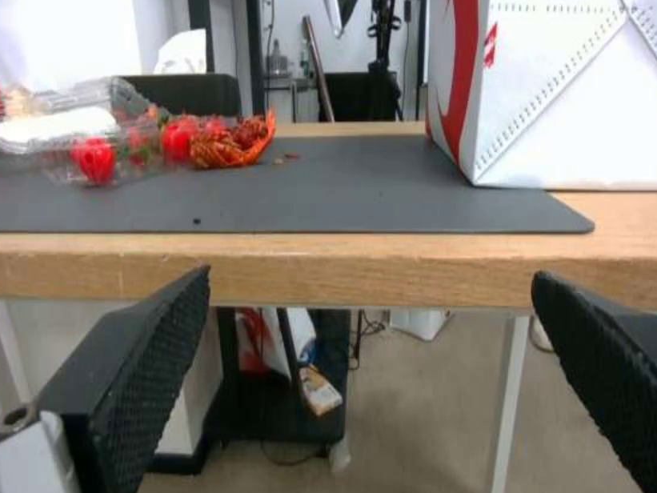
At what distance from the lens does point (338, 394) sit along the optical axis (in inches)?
50.29

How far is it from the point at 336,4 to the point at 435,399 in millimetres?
1109

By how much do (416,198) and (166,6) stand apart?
36.38 inches

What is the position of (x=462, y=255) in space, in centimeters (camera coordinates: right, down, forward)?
(6.8, 0.4, 19.6)

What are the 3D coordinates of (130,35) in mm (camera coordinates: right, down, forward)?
(-428, -342, 850)

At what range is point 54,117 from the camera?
17.20 inches

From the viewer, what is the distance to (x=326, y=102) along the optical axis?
259.0 cm

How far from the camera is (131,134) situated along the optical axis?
37.1cm

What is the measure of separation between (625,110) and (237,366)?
1172mm

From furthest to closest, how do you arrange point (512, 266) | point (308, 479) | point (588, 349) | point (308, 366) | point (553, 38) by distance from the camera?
point (308, 366)
point (308, 479)
point (553, 38)
point (512, 266)
point (588, 349)

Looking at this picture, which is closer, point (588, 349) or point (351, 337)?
point (588, 349)

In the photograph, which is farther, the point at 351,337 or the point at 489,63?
the point at 351,337

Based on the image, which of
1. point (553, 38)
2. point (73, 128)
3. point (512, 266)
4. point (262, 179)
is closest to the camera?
point (512, 266)

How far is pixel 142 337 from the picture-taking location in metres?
0.085

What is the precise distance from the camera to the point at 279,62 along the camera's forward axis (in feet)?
6.654

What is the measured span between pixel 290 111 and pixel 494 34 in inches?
72.15

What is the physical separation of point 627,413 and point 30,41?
113.9 centimetres

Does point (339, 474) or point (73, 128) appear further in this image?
point (339, 474)

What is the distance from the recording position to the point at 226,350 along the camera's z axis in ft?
4.078

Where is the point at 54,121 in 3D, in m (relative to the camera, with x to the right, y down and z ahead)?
(-0.303, -0.104, 0.432)

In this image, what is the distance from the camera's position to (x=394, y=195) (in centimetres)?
29.7

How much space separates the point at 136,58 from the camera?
0.866 meters

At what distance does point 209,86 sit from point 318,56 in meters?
1.977
